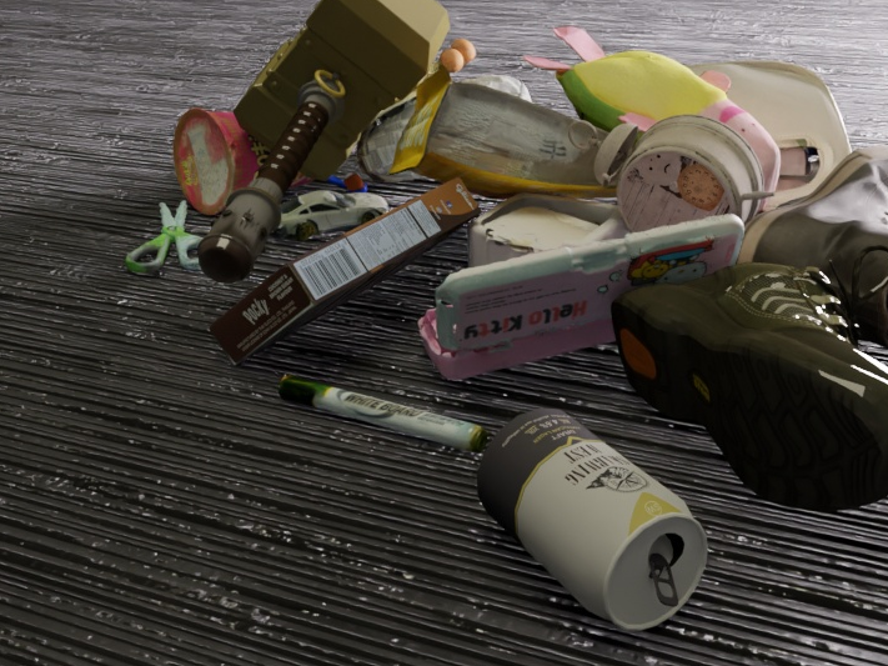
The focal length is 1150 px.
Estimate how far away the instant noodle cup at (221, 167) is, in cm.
107.1
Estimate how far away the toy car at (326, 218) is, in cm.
100.0
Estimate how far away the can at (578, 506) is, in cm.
54.2
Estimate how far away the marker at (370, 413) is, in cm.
68.8
